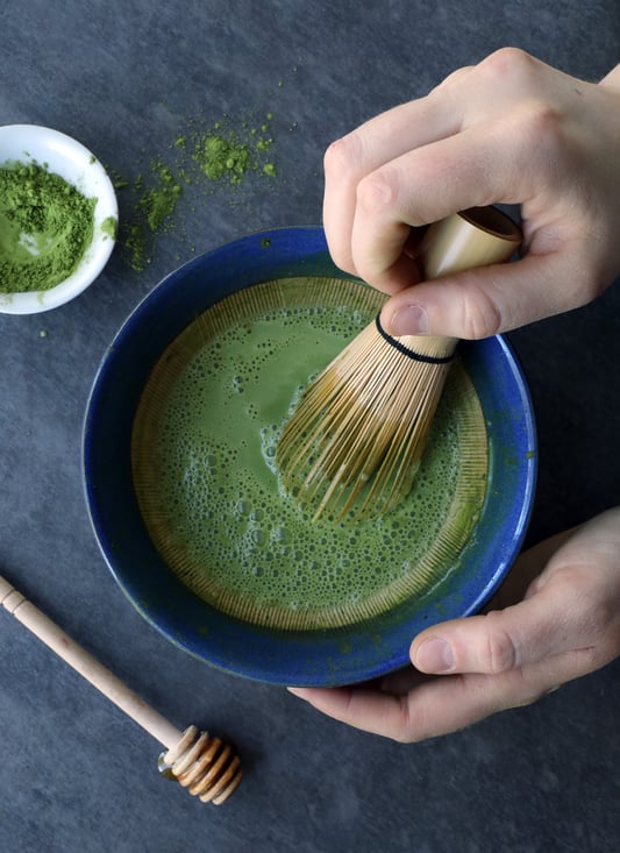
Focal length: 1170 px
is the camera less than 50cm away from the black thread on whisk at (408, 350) yes
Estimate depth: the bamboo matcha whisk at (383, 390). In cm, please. About 37.0cm.
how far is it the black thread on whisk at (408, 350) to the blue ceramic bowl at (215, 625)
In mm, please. Estimated: 108mm.
